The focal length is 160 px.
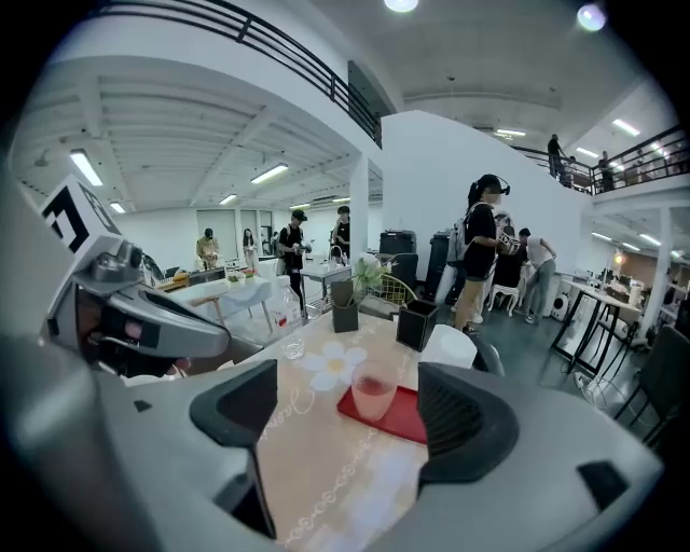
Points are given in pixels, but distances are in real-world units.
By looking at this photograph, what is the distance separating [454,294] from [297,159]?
144.83 inches

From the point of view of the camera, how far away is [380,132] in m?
2.627

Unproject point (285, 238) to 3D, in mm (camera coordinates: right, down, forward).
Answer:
(-735, -519, 1872)

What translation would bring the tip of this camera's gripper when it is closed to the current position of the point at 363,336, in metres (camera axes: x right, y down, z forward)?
(0.065, 0.125, 0.399)

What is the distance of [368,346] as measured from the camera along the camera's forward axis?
18.02 inches

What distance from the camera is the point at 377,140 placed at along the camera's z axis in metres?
2.694

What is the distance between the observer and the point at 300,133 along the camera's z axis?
1.851 m

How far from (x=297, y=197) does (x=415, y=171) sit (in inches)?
135.56

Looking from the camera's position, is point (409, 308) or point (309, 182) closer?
point (409, 308)

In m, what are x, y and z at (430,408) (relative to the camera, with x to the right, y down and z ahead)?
(0.041, 0.062, 0.062)

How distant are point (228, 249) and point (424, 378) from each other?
599.3cm

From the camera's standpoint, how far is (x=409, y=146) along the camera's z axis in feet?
7.824

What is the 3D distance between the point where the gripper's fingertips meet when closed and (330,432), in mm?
239

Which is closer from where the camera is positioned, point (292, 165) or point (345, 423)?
point (345, 423)

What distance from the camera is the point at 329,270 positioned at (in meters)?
2.184

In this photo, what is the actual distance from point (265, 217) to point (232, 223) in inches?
45.02

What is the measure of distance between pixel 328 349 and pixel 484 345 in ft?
1.417

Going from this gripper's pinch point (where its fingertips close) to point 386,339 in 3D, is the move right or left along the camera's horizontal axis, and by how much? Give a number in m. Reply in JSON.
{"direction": "right", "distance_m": 0.135}

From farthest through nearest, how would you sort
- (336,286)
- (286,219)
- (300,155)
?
(286,219) > (300,155) > (336,286)

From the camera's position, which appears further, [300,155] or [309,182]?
[309,182]

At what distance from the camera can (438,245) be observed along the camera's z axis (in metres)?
2.194

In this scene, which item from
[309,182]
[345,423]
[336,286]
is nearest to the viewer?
[345,423]

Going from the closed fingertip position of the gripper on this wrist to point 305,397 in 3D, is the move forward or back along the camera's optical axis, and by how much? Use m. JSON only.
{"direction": "forward", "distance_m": 0.188}

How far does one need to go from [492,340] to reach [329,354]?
1.988 m

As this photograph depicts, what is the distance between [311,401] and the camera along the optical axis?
0.285 meters

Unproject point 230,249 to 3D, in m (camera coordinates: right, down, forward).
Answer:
(-3.753, -1.041, 4.591)

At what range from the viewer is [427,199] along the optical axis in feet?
8.082
